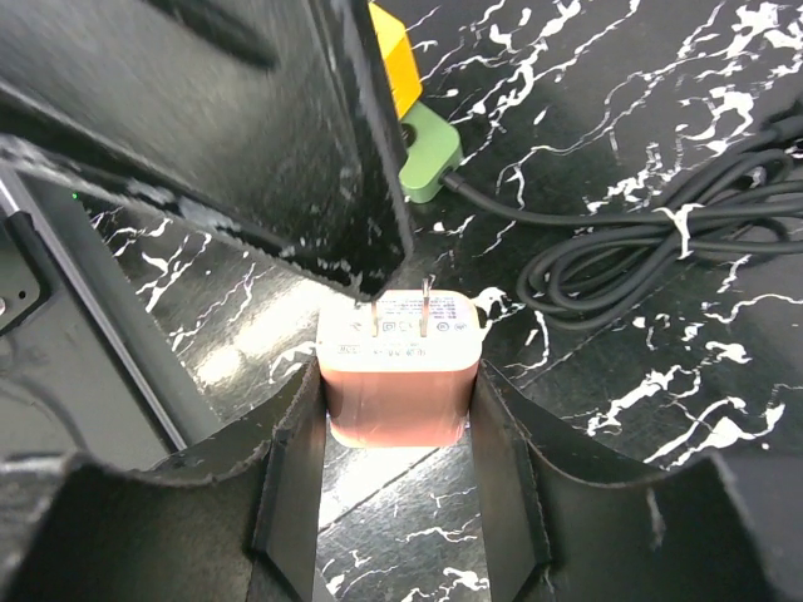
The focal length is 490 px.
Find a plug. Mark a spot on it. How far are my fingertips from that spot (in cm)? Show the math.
Where the fingertips would meet: at (400, 370), depth ≈ 14.9 cm
Plug: at (399, 354), depth ≈ 12.1 cm
Ahead = object depth − fingertip depth = 12.1 − 14.9 = -2.8 cm
Right of the fingertips ≈ 0.0 cm
Down from the fingertips ≈ -0.8 cm
Distance = √(ahead² + right² + down²) = √((-2.8)² + 0.0² + (-0.8)²) = 2.9 cm
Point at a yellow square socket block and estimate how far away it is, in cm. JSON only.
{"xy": [392, 31], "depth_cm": 23.5}
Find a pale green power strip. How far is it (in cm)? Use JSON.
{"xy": [436, 151], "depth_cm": 29.2}
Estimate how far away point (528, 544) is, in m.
0.08
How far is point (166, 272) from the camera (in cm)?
34.4
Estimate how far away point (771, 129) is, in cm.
28.8
